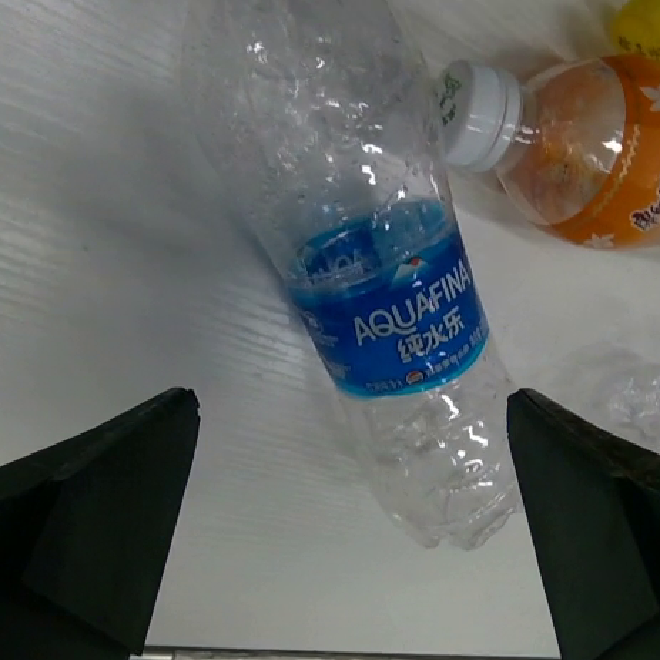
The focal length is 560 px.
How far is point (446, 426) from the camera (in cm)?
17.9
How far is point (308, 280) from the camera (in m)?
0.155
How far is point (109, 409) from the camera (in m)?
0.198
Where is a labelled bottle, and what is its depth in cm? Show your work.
Position in the image: (619, 153)
Opposite edges: (620, 249), (656, 61)
Span in the image = √((656 − 620)² + (249 − 61)²) = 191 px
Real span ≈ 5.8 cm
Distance = focal length × real span / span in the image = 560 × 5.8 / 191 = 17.0 cm
